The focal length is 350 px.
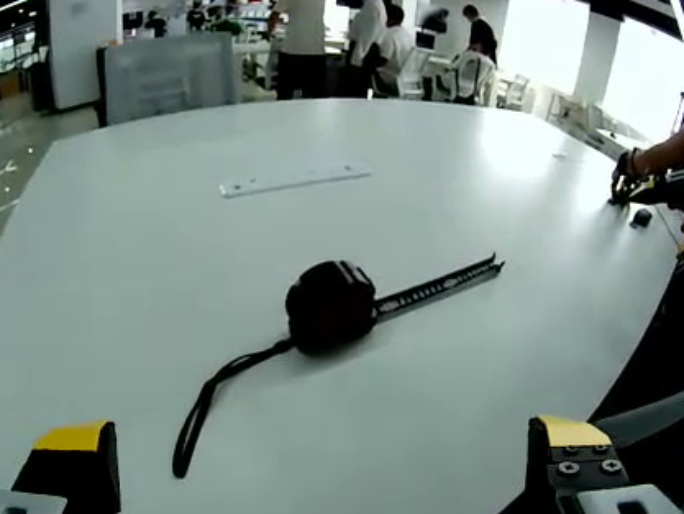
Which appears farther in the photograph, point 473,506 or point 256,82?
point 256,82

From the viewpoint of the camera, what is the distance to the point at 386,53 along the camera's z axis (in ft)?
10.74

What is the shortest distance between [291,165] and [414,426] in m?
0.54

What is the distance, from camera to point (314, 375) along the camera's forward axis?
322 mm

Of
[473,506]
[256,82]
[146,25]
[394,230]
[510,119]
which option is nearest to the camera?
[473,506]

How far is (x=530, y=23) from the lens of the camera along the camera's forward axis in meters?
4.31

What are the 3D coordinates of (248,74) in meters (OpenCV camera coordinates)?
(-1.119, -2.192, 3.712)

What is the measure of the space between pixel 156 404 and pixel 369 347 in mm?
221

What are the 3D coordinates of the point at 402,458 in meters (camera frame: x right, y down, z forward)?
(0.053, 0.173, 0.262)

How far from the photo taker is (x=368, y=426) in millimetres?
286

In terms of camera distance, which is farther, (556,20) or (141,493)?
(556,20)

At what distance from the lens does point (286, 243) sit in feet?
1.57

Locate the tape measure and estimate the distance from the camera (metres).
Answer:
[327, 304], 0.311 metres

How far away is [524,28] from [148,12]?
22.124 feet

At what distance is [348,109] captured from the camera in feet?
3.56

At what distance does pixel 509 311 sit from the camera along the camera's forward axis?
0.42m

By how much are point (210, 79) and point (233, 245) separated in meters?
0.83

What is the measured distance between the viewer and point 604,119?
9.006 feet
